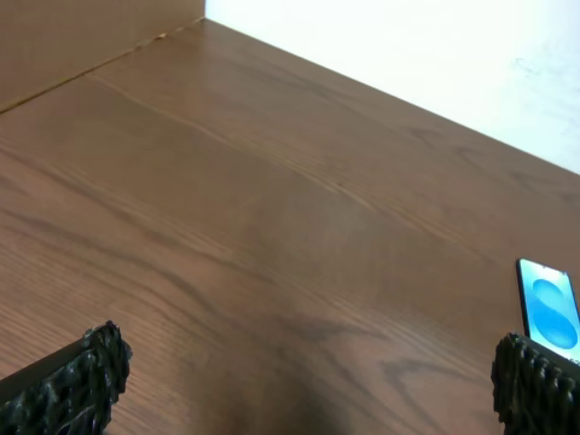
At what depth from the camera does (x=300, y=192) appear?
1.791ft

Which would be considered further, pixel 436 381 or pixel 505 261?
pixel 505 261

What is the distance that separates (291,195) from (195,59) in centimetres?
36.8

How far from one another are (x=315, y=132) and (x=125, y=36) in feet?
1.211

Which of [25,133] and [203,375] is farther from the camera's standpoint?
[25,133]

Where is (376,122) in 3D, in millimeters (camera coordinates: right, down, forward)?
(159, -173, 710)

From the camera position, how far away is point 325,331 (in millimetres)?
412

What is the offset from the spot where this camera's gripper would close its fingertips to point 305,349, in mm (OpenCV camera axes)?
(12, 100, 300)

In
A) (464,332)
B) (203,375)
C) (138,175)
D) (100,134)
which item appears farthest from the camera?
(100,134)

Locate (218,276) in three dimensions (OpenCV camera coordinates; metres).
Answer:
(-0.078, 0.064, 0.434)

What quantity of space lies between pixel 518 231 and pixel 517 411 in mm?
582

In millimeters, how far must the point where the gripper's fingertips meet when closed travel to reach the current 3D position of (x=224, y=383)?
297

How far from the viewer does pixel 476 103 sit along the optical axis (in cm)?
73.3

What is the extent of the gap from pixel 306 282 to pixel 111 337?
359 mm

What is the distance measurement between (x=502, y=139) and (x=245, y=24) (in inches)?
22.70

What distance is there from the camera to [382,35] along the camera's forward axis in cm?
73.1

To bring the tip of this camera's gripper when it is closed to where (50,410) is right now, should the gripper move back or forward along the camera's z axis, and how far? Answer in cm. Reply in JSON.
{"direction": "back", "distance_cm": 1.8}

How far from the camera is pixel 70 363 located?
0.270ft

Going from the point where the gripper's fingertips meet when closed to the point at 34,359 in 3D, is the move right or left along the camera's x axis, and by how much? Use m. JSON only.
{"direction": "left", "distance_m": 0.223}

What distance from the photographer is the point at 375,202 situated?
564 millimetres

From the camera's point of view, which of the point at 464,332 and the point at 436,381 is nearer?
the point at 436,381

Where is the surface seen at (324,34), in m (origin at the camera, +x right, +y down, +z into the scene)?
(0.070, -0.364, 0.775)

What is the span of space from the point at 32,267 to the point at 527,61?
78.6 cm

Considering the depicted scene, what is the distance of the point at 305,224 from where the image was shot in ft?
1.669

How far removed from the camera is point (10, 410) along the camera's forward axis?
67mm

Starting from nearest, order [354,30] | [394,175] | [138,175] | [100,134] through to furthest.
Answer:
[138,175] < [100,134] < [394,175] < [354,30]

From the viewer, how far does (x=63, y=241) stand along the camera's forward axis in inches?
16.87
